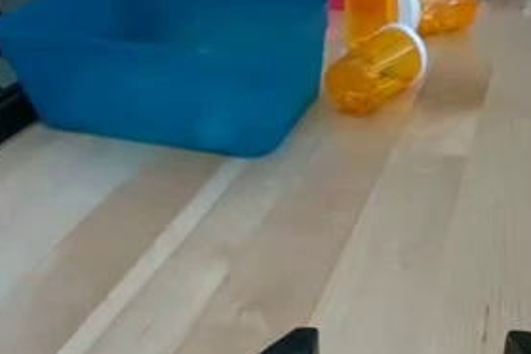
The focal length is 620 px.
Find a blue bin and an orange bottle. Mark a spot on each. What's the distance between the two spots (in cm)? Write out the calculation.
Blue bin: pixel (158, 59), depth ≈ 34.6 cm
Orange bottle: pixel (375, 73), depth ≈ 41.7 cm
Offset across the image ≈ 12.5 cm
Depth offset = 41.7 - 34.6 = 7.1 cm
Total distance = sqrt(offset across the image^2 + depth offset^2) = sqrt(12.5^2 + 7.1^2) = 14.4 cm
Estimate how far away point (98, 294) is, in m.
0.28
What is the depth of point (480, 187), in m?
0.36
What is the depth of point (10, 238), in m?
0.32
